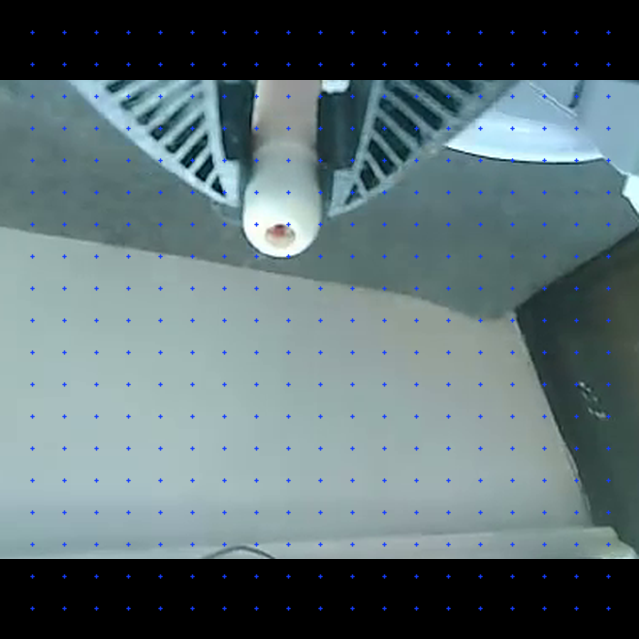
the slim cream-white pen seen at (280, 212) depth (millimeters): 122
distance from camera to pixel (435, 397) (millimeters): 723
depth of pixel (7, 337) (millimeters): 506
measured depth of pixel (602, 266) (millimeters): 839
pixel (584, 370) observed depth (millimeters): 837
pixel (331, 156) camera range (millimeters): 122
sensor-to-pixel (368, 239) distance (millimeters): 650
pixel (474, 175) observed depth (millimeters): 598
